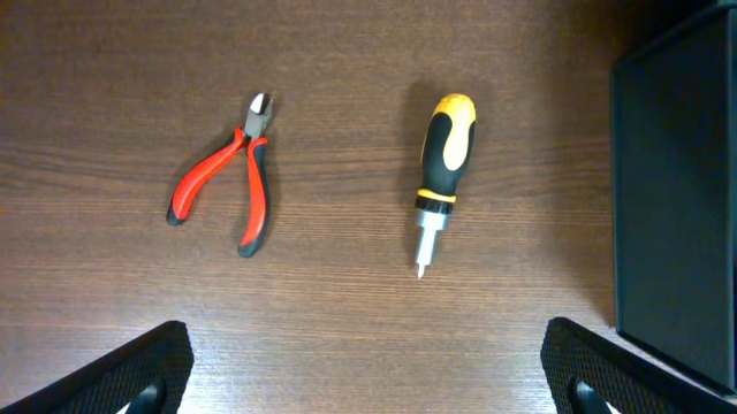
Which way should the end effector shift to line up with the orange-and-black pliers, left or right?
left
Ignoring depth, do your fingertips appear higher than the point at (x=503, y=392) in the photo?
yes
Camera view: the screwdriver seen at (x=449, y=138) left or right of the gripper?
right
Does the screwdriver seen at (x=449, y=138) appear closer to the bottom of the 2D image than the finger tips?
no
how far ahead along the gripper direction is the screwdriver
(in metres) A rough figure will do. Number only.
0.15
